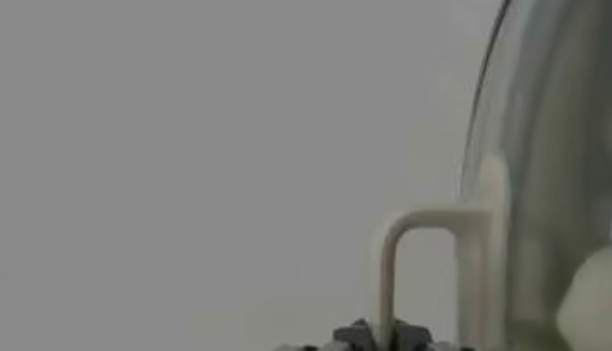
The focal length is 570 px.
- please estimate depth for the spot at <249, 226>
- About 19.8 in
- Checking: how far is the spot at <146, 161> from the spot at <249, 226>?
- About 4.2 in
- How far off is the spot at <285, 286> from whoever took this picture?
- About 19.7 in
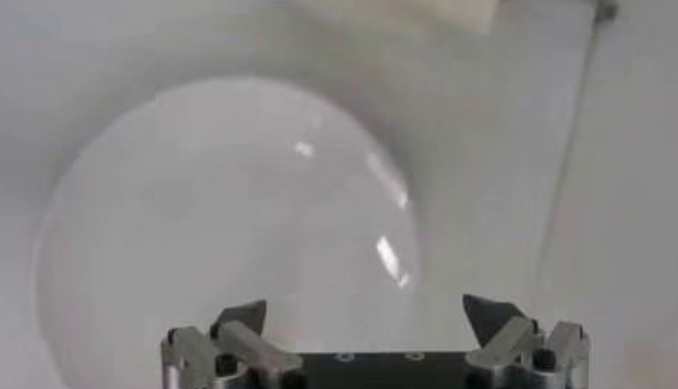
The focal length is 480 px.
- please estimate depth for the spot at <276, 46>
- About 16.6 in
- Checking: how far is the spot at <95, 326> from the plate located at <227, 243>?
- About 4.6 in
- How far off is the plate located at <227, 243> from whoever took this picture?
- About 16.1 in
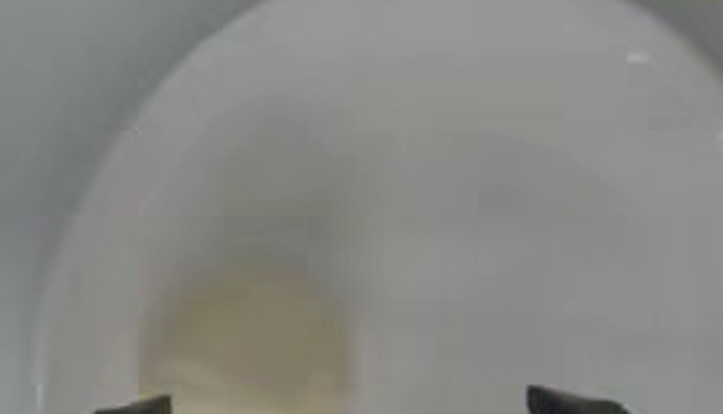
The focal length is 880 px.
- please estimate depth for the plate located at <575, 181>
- About 14.2 in
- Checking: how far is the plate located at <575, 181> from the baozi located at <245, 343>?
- About 5.8 in
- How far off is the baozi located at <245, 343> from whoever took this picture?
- About 13.1 in
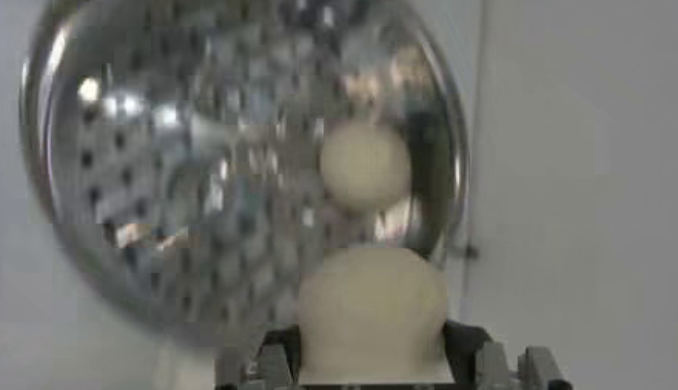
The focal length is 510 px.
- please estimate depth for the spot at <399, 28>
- About 16.1 in
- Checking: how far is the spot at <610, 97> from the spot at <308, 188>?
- About 13.2 in
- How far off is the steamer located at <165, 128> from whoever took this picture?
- About 14.8 in
